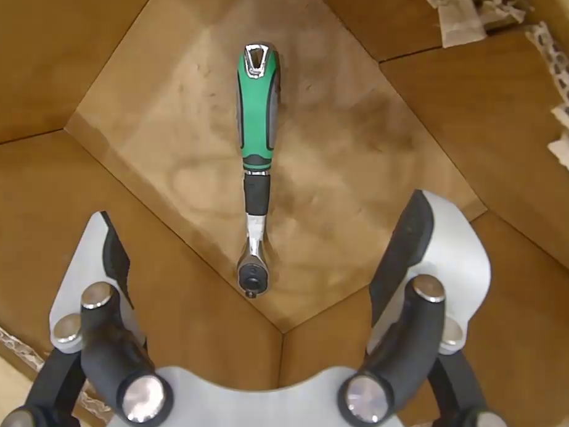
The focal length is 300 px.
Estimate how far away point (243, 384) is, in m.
0.231
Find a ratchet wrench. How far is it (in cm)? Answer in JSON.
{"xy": [257, 121], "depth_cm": 20.7}
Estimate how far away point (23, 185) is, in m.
0.199
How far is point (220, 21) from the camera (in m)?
0.211
